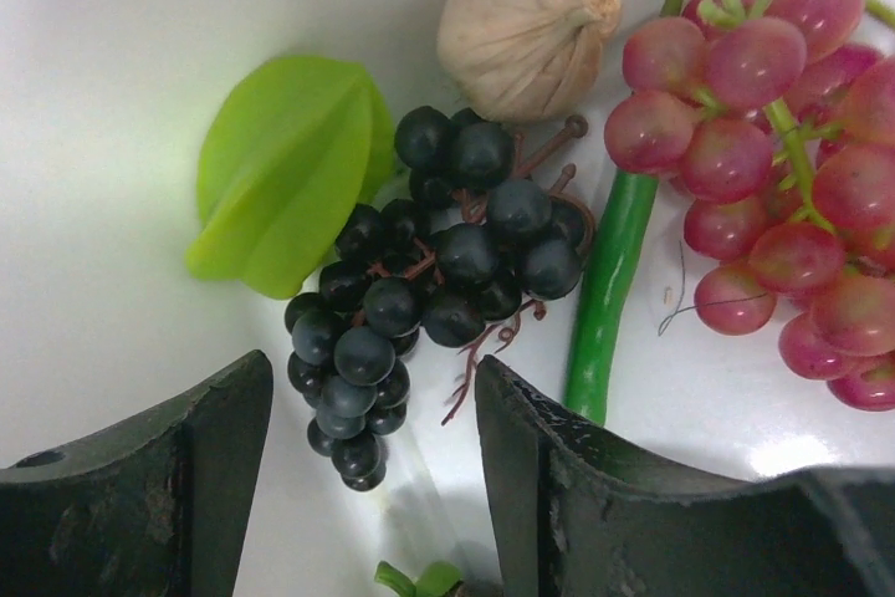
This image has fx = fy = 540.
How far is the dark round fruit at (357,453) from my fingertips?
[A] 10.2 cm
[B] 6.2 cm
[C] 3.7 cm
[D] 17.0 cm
[B]

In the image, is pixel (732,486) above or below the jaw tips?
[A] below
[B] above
[A]

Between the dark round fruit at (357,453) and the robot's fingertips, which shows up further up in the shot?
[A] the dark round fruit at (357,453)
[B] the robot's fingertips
[B]

